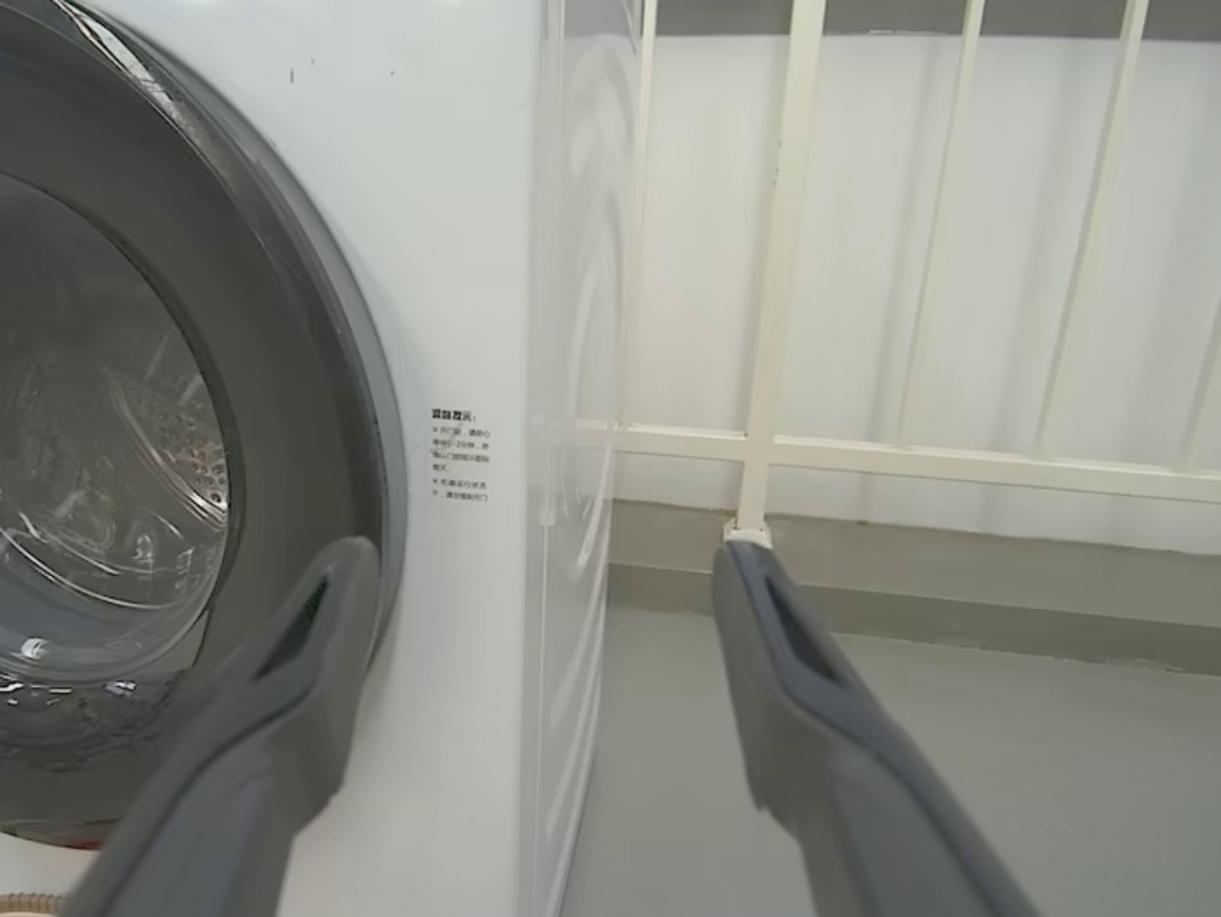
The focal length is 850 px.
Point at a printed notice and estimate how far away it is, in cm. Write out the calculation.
Location: (460, 442)
Endpoints: (460, 409), (460, 500)
Span in pixels = 500 - 409 = 91 px
True span ~ 4.6 cm
Depth = focal length * true span / span in pixels = 850 * 4.6 / 91 = 43.0 cm
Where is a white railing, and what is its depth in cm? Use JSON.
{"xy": [762, 448], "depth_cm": 132.8}
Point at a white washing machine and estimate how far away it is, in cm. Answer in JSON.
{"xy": [96, 112], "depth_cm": 36.6}
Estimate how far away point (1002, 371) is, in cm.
129.6
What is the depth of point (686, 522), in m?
1.44
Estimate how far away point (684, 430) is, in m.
1.37
